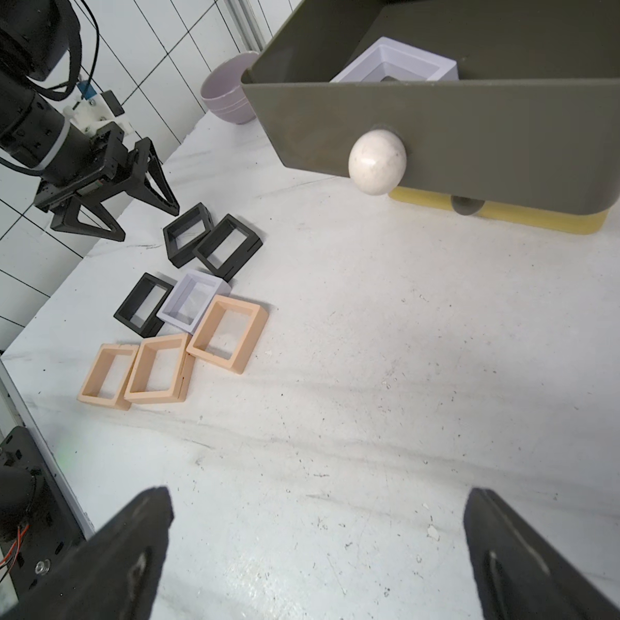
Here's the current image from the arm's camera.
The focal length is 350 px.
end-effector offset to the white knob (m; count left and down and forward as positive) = [-0.03, -0.07, 0.11]
